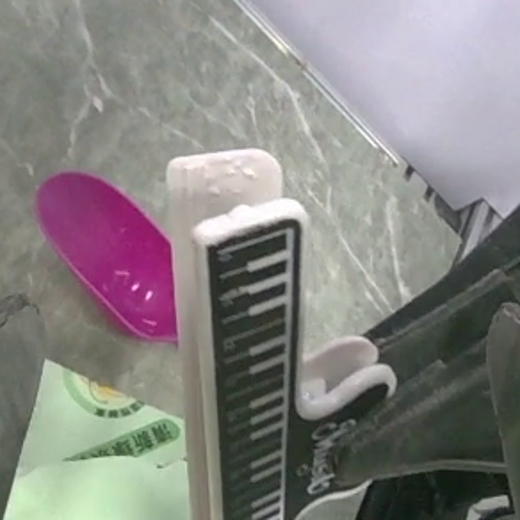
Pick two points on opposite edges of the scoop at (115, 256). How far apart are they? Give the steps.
True span: about 5.6 cm
Opposite edges: (83, 284), (154, 223)
Apparent span = sqrt((154 - 83)^2 + (284 - 223)^2) = 94 px
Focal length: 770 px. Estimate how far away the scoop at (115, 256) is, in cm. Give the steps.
Depth = focal length * true span / apparent span = 770 * 5.6 / 94 = 45.9 cm
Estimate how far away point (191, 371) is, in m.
0.136
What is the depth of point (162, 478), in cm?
24.9
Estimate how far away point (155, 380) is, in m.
0.477
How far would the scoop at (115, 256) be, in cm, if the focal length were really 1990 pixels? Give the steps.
Depth = focal length * true span / apparent span = 1990 * 5.6 / 94 = 118.6 cm
